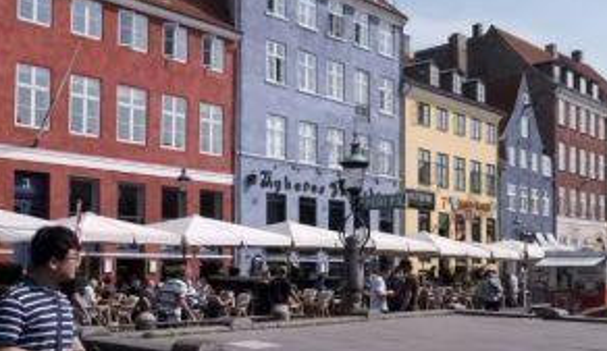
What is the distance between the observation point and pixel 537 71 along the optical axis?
58.5 m

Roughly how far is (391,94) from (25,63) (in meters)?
20.9

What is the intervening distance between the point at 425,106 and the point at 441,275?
11.8 m

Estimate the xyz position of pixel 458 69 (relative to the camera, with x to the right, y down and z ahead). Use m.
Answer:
(9.64, -6.63, 54.36)

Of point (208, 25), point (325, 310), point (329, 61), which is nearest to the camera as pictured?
point (325, 310)

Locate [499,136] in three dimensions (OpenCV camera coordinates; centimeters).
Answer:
(1193, -239, 5299)

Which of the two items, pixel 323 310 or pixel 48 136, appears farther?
pixel 48 136

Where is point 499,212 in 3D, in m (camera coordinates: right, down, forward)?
(11.55, 2.24, 51.11)

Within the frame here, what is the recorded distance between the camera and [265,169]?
34017 mm

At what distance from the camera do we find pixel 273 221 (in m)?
34.6

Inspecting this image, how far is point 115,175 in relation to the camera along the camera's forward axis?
28.0m

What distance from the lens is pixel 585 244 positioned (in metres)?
61.7

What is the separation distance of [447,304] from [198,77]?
13.4m

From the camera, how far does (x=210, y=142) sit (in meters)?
32.1

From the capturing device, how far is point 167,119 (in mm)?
30420

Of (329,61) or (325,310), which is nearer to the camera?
(325,310)

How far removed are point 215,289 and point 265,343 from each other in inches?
453

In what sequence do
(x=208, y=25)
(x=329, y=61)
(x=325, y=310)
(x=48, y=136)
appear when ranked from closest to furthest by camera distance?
(x=325, y=310) → (x=48, y=136) → (x=208, y=25) → (x=329, y=61)

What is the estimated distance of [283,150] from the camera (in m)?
35.4

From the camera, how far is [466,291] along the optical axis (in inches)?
1049

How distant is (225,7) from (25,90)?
11137 millimetres

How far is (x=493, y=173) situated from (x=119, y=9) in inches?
1116
